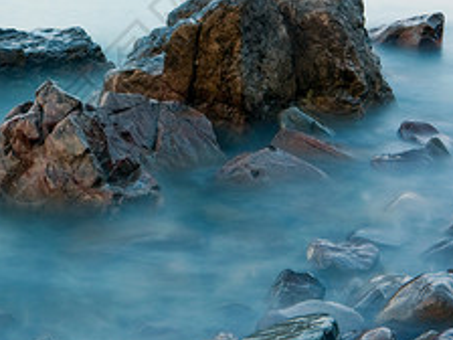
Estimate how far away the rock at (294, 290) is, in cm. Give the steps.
Edge pixels: (270, 296), (323, 285)
True size ≈ 37.6 cm
Apparent size = √((323 - 270)² + (296 - 285)²) = 54 px
Focal length ≈ 840 px
Depth = focal length × true size / apparent size = 840 × 37.6 / 54 = 584.9 cm
